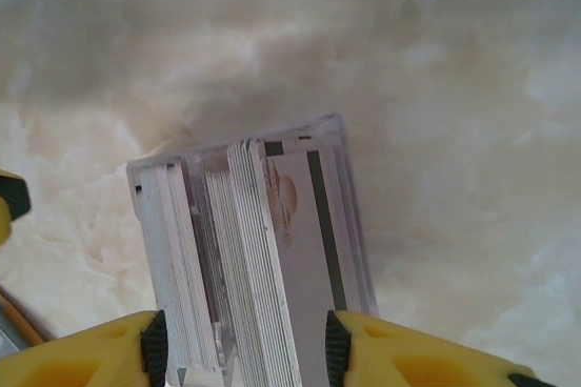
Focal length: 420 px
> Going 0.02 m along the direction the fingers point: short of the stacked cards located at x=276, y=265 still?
Yes
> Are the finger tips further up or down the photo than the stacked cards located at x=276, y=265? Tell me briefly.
The finger tips are further down in the photo.
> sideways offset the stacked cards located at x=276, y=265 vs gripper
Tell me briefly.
It comes to 0.009 m to the right.
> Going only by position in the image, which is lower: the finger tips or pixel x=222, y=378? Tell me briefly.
In the image, pixel x=222, y=378 appears lower than the finger tips.
